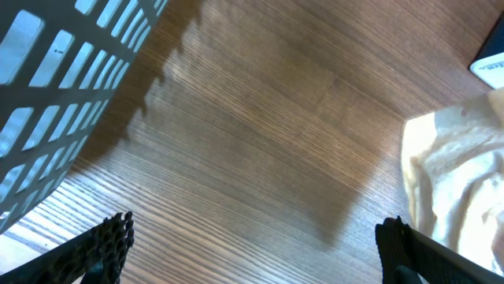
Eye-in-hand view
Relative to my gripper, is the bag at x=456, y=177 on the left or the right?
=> From what I can see, right.
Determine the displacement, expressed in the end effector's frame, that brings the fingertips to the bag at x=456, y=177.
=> Go 278 mm to the right, 122 mm down and 218 mm forward.
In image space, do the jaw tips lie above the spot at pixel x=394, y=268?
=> Yes.
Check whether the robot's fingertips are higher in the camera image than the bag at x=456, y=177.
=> No.
